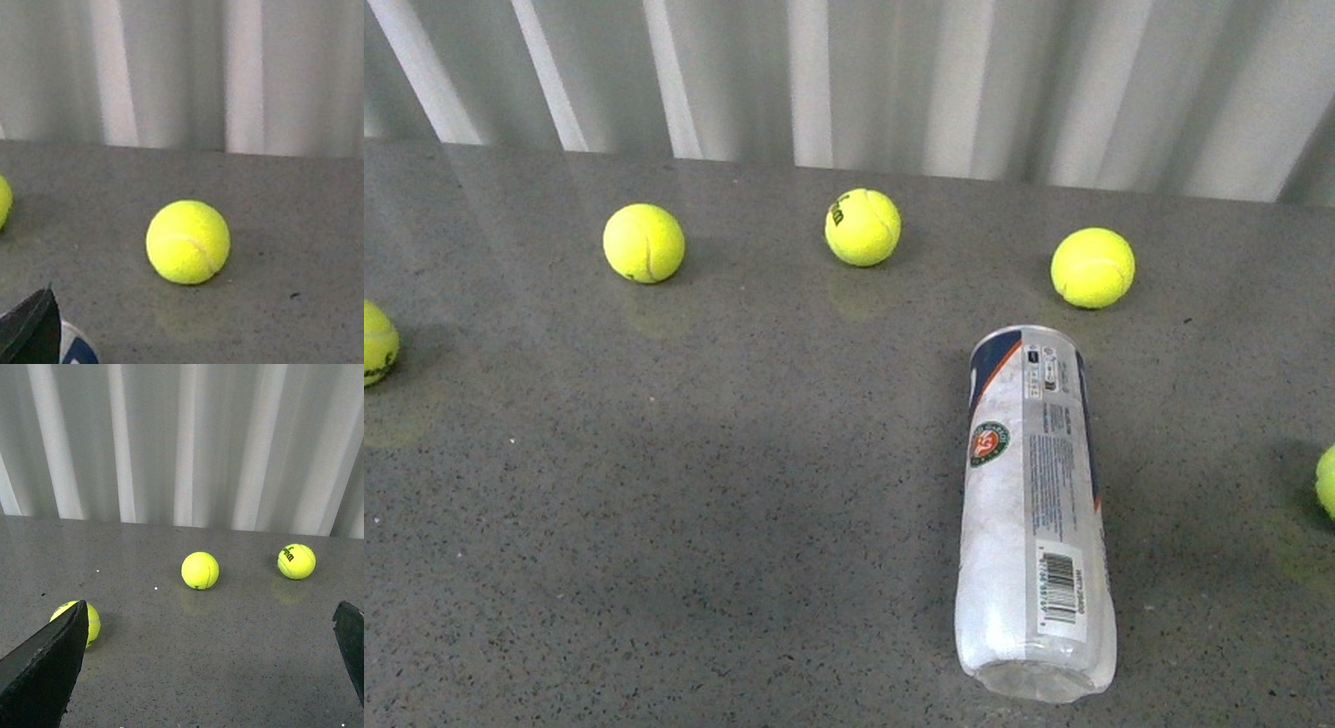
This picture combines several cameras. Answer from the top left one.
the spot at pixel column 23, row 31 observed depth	27.9 in
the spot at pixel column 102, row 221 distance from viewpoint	24.4 in
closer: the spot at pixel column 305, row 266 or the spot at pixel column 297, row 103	the spot at pixel column 305, row 266
